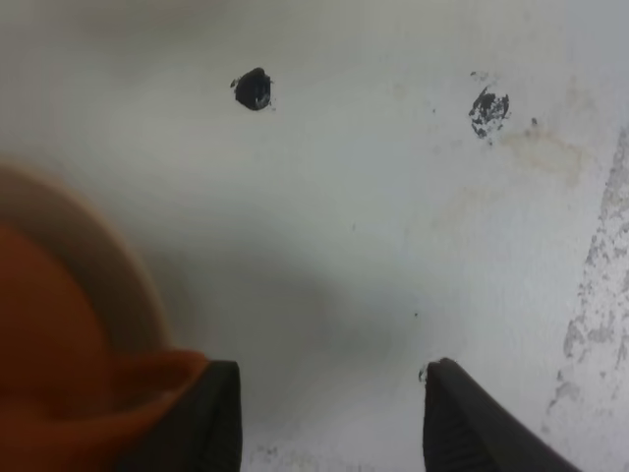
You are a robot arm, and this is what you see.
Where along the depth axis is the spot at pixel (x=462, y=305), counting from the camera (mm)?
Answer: 155 millimeters
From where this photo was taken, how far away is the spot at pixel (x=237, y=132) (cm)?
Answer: 15.5 centimeters
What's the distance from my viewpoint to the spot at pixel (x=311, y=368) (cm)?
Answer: 16.1 centimeters
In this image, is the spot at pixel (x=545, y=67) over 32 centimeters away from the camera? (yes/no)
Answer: no
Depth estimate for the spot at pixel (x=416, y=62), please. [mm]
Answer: 149 millimeters
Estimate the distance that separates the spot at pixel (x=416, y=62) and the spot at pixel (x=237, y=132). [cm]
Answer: 4.8 centimeters
